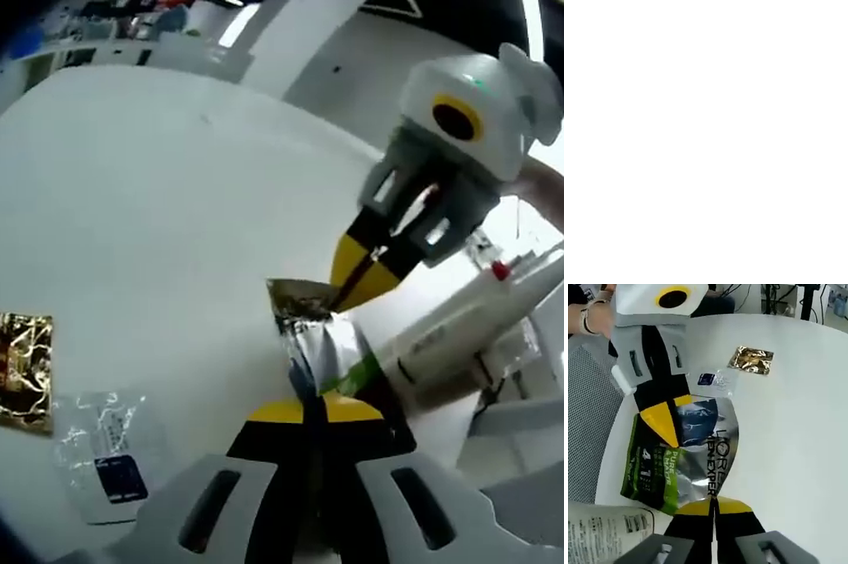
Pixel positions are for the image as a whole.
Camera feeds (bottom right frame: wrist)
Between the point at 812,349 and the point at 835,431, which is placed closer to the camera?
the point at 835,431

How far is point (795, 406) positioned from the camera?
166mm

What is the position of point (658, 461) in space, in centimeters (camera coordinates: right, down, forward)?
(-5.3, 4.0, 15.0)

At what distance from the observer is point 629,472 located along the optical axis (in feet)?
0.527

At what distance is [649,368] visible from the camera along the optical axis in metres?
0.123

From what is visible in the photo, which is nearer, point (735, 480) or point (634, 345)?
point (634, 345)

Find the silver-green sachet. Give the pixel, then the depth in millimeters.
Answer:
[685, 457], 137 millimeters

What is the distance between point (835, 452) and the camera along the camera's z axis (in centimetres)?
12.8

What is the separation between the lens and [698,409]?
13.6 cm

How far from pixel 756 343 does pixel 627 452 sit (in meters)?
0.276

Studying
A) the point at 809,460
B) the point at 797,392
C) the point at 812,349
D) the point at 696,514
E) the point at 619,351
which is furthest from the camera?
the point at 812,349

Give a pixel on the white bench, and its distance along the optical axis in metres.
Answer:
(830, 418), 0.148 metres

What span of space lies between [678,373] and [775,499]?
16.2 cm

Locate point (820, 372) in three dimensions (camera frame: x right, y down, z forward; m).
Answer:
(0.182, -0.088, 0.182)

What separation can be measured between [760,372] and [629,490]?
240 millimetres

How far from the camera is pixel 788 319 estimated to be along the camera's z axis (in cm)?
26.5

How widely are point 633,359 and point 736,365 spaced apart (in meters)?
0.155

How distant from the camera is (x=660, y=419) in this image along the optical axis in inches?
4.97

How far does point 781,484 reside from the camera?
5.21 inches
